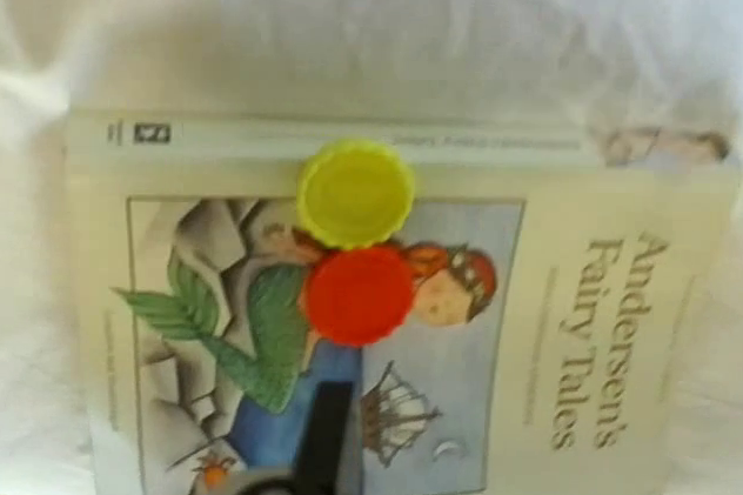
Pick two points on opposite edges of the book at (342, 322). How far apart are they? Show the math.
True size ≈ 19.5 cm
Edge pixels: (79, 315), (682, 333)
Size in pixels = √((682 - 79)² + (333 - 315)²) = 603 px
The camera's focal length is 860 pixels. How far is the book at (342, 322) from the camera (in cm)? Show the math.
Distance = focal length · true size / size in pixels = 860 · 19.5 / 603 = 27.8 cm
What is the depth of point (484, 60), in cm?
24.0
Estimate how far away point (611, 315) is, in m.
0.289
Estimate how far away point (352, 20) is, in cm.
22.1
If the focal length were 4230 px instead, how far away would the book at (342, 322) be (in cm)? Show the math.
Distance = focal length · true size / size in pixels = 4230 · 19.5 / 603 = 136.8 cm
